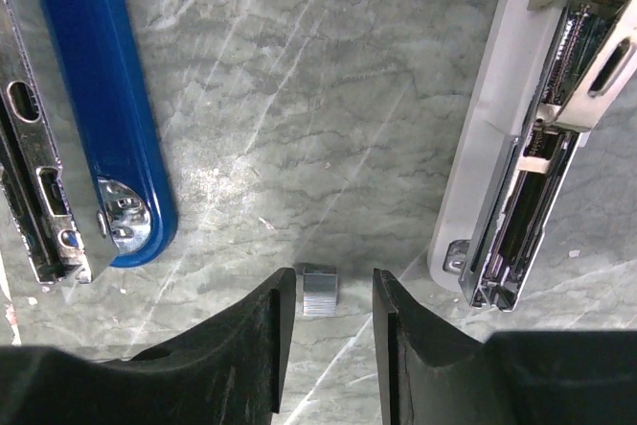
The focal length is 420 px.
Measured left/right from the fingertips, the stapler seen at column 569, row 47 sits 0.056 meters to the right.
In the pointing direction, the distance still to close between the jaws and the stapler seen at column 569, row 47 is 0.011 meters.
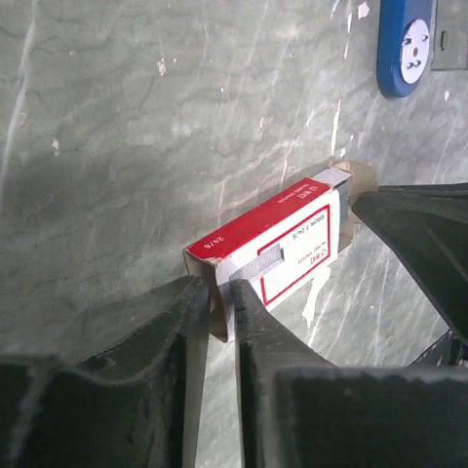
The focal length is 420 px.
Measured left/right from the fingertips, the box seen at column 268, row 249 sits 0.017 meters to the right.
In the pointing direction, the distance still to close between the jaws and the box is 0.015 meters.
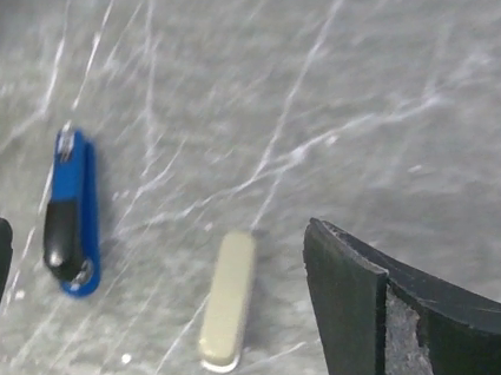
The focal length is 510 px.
Measured left/right from the fingertips, the blue stapler sits 0.081 meters to the left.
In the pointing direction, the distance still to close between the jaws and the blue stapler is 0.162 meters.
